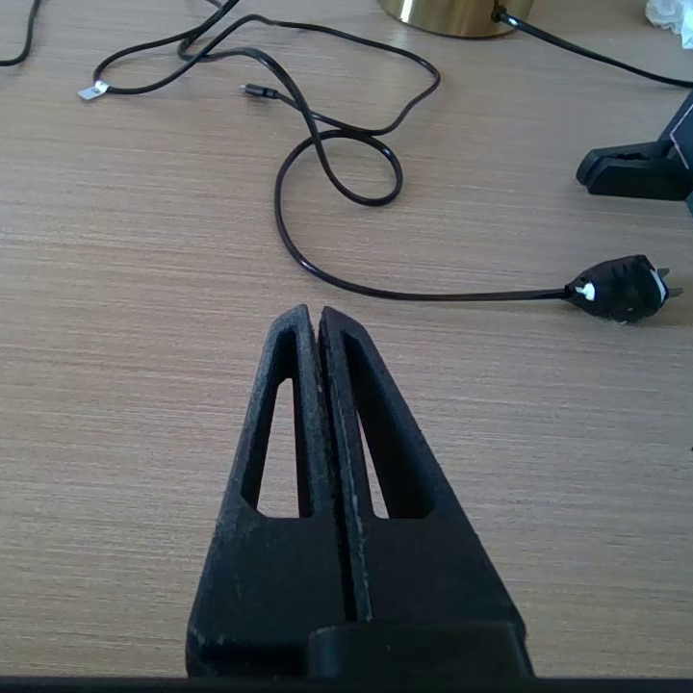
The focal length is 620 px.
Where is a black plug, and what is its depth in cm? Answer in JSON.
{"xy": [622, 292], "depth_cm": 28.6}
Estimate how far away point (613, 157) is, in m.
0.34
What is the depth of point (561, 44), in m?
0.43
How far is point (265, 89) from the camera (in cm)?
38.3
